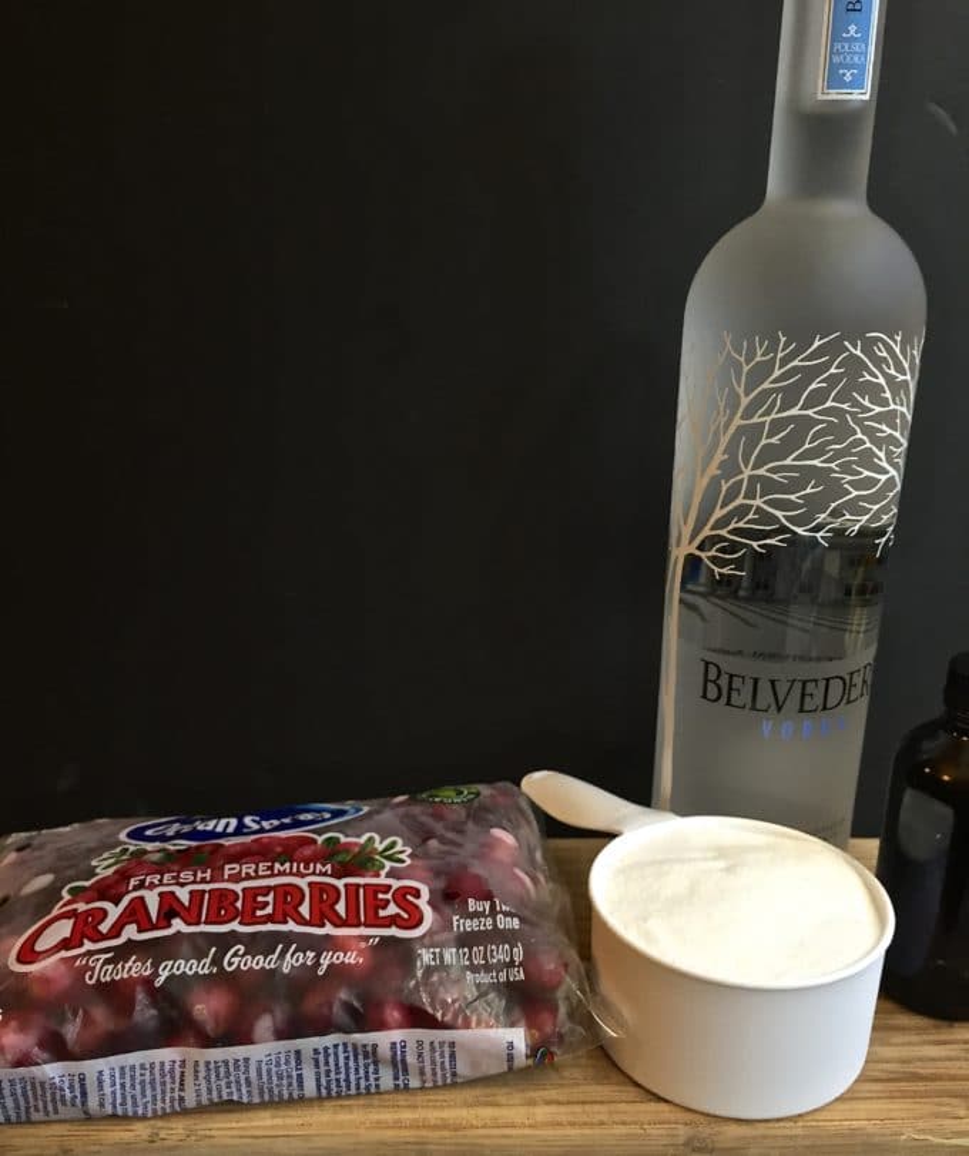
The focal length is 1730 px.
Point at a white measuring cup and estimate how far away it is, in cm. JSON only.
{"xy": [707, 1011], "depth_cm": 48.7}
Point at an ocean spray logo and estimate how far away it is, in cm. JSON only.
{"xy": [241, 823], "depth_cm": 58.2}
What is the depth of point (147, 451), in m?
0.62
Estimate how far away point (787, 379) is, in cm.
54.9
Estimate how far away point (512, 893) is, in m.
0.55
